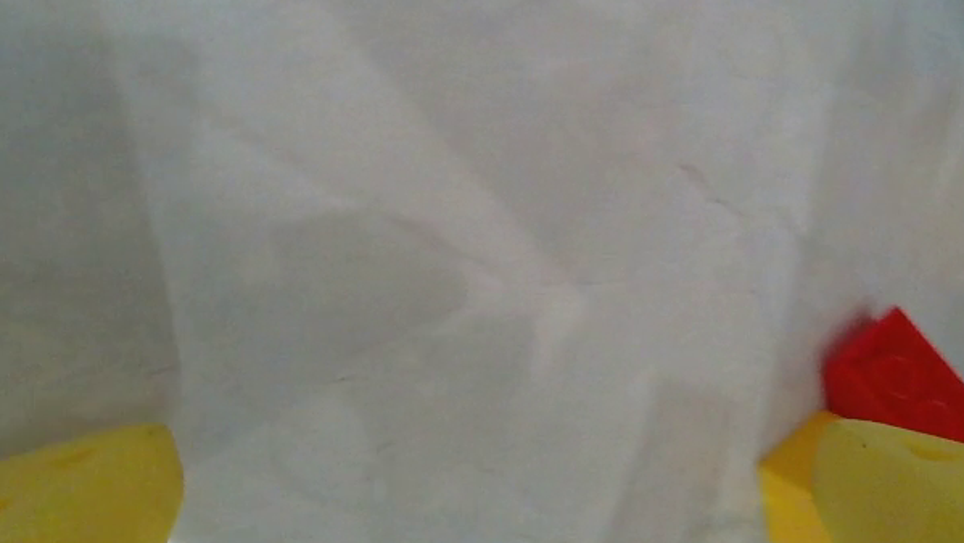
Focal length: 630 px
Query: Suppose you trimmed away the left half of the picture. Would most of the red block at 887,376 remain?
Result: yes
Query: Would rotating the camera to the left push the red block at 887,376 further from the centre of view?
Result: yes
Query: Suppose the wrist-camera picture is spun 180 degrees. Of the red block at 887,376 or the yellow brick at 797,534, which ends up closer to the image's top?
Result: the yellow brick
